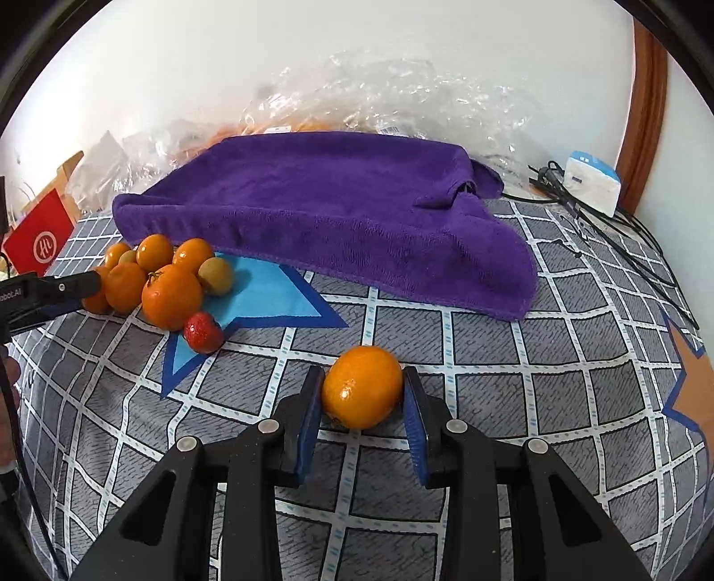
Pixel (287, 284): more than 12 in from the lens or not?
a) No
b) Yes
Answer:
a) No
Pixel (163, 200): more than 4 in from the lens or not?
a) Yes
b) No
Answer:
a) Yes
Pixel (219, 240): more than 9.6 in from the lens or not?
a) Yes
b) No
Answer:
b) No
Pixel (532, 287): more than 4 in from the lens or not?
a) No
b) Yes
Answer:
b) Yes
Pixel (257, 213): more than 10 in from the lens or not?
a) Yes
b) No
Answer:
b) No
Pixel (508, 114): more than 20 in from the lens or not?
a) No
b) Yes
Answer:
a) No
